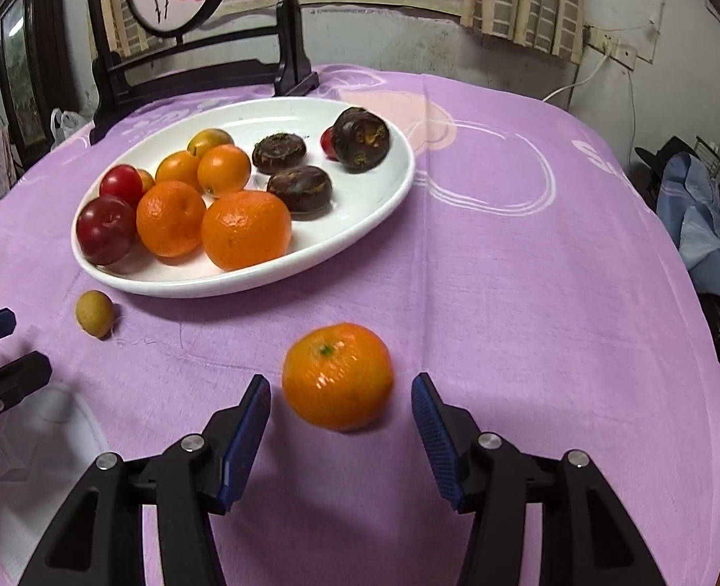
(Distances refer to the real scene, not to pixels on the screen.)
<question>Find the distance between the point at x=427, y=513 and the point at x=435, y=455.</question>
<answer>36 millimeters</answer>
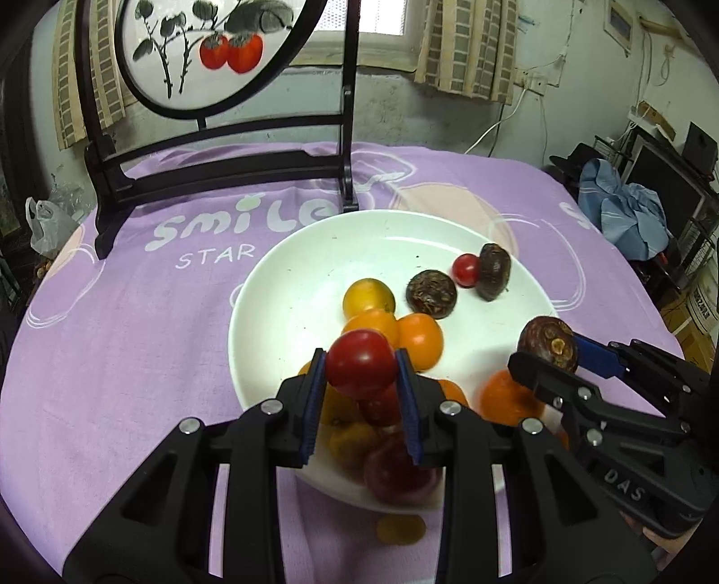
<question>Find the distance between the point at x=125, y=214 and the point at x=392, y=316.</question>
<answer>403 millimeters</answer>
